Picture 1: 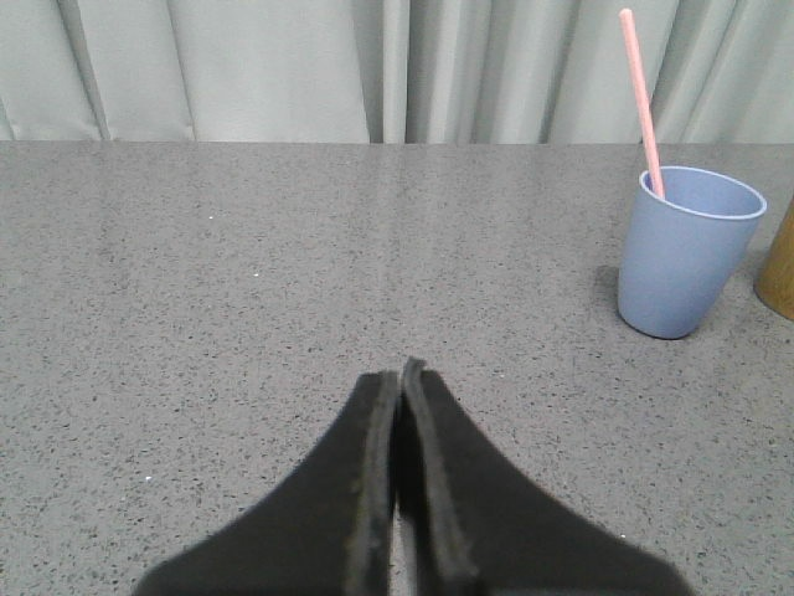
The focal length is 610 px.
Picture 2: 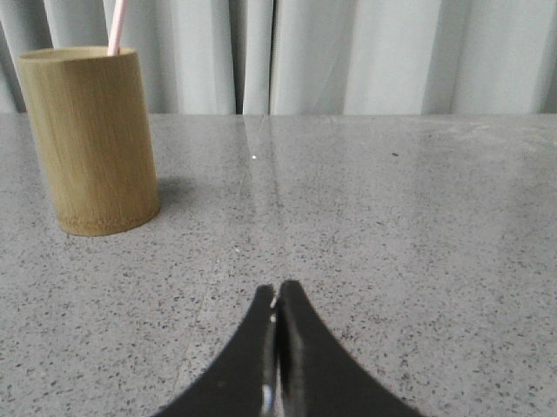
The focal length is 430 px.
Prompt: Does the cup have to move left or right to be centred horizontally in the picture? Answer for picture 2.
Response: right

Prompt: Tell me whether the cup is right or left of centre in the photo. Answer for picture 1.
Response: right

